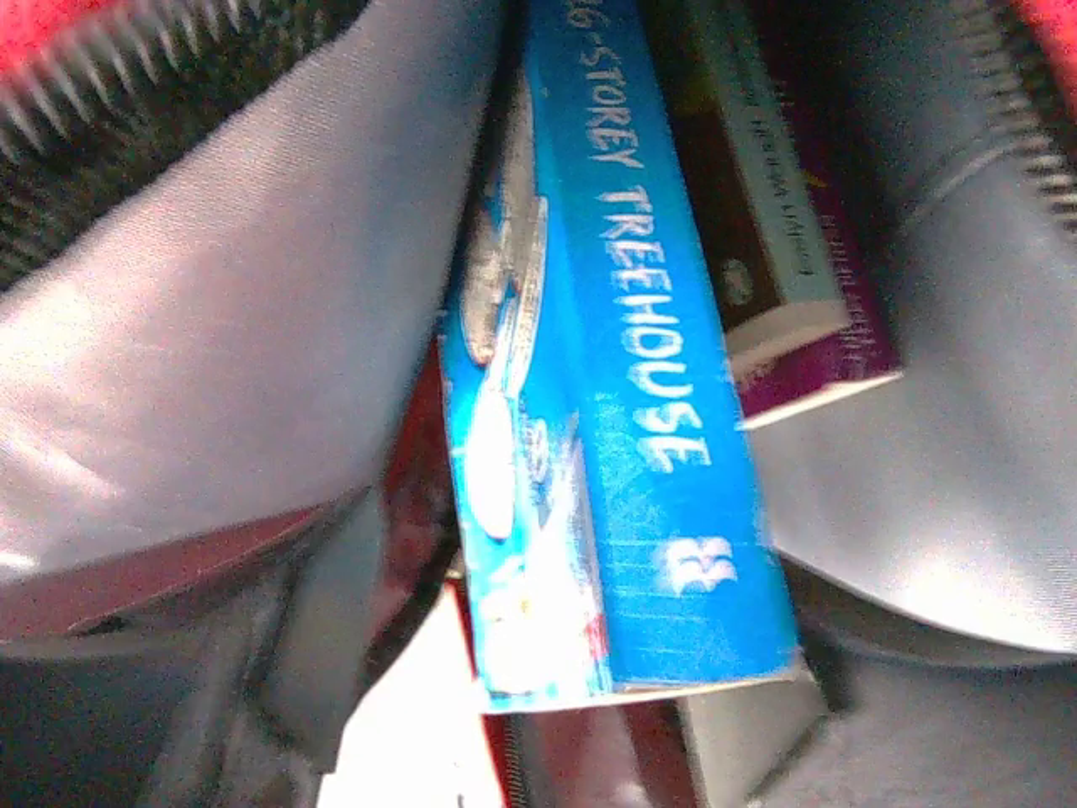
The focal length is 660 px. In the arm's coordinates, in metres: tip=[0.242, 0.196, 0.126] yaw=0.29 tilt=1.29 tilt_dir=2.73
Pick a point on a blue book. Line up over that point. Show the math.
Blue book: at (623, 421)
Going straight down, the gripper lands at: (849, 459)
Offset right in the picture: about 0.055 m (measured in the arm's xy plane; from this camera angle, the point appears left of the landing spot)
Offset up in the picture: about 0.030 m
Picture right, in the arm's axes = (cos(yaw), sin(yaw)) = (cos(0.29), sin(0.29)) = (0.958, 0.286)
Picture up, in the arm's axes = (-sin(yaw), cos(yaw)) = (-0.286, 0.958)
Move = offset right * picture right + offset up * picture up = 0.055 * (0.958, 0.286) + 0.030 * (-0.286, 0.958) = (0.044, 0.044) m
Goal = tip + move = (0.242, 0.196) + (0.044, 0.044) = (0.286, 0.240) m
Distance to move = sqrt(0.044^2 + 0.044^2) = 0.062 m
Lined up to begin with (within 0.02 m)? 0.062 >= 0.02, so no
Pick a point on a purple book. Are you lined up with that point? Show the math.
Purple book: at (805, 374)
Going straight down, the gripper lands at: (849, 459)
Offset right in the picture: about 0.005 m (measured in the arm's xy plane; from this camera angle, the point appears left of the landing spot)
Offset up in the picture: about 0.026 m
Picture right, in the arm's axes = (cos(yaw), sin(yaw)) = (cos(0.29), sin(0.29)) = (0.958, 0.286)
Picture up, in the arm's axes = (-sin(yaw), cos(yaw)) = (-0.286, 0.958)
Move = offset right * picture right + offset up * picture up = 0.005 * (0.958, 0.286) + 0.026 * (-0.286, 0.958) = (-0.003, 0.026) m
Goal = tip + move = (0.242, 0.196) + (-0.003, 0.026) = (0.239, 0.222) m
Distance to move = sqrt((-0.003)^2 + 0.026^2) = 0.026 m
Lined up (within 0.02 m)? 0.026 >= 0.02, so no
